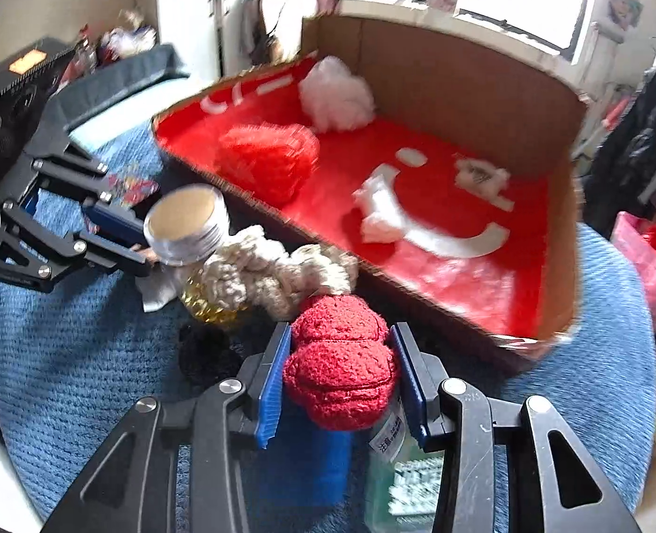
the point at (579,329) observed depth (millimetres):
169
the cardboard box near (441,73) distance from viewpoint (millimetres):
265
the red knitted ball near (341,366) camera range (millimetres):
92
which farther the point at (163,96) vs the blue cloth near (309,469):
point at (163,96)
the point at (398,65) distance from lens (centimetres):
28.9
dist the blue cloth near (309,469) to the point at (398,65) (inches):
15.6
